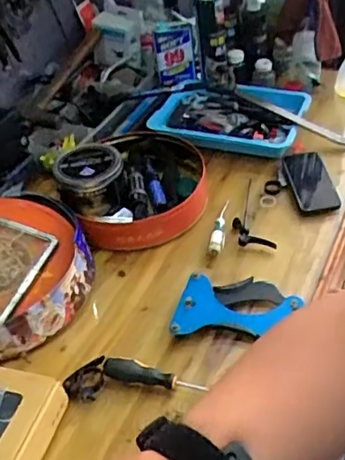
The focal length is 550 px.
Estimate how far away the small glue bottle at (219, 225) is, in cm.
98.2
